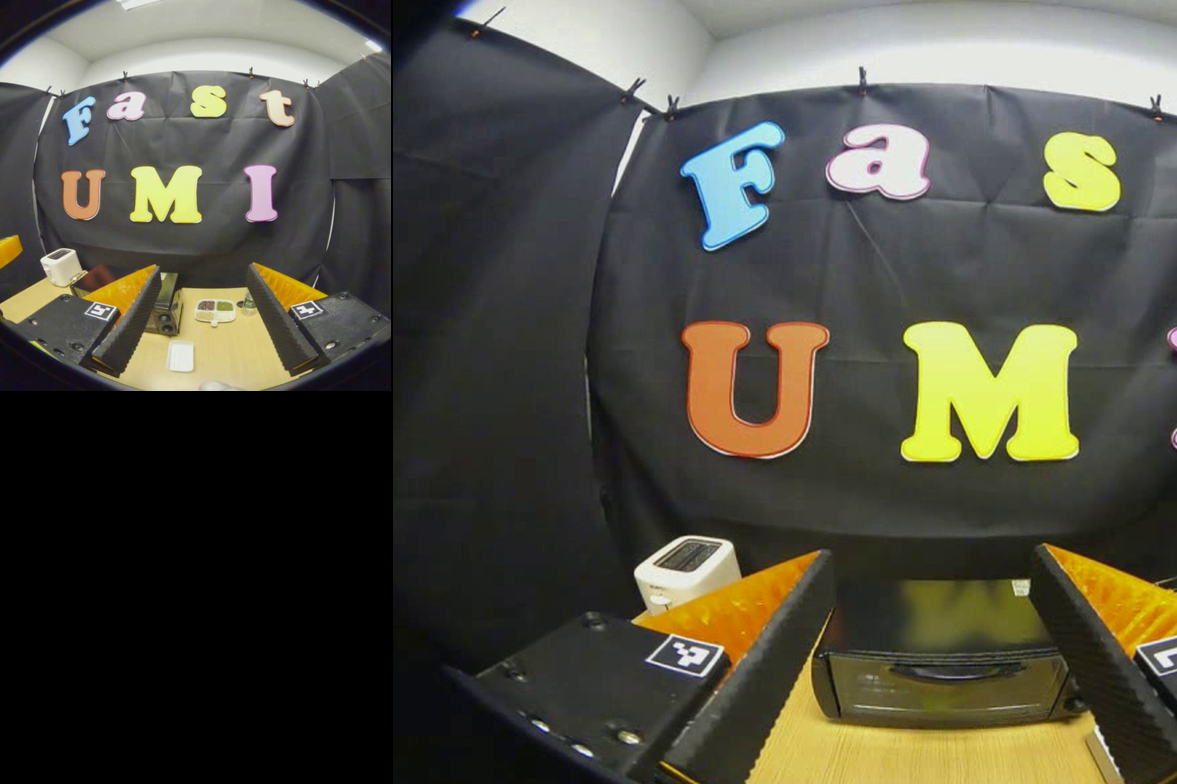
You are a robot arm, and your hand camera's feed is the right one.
Measured from the camera, the black electric oven located at (945, 662) is 12.8 inches away.
The distance between the lens and the spot at (680, 229) is 35.3 inches.
The photo places the white toaster located at (687, 570) at a depth of 24.3 inches.
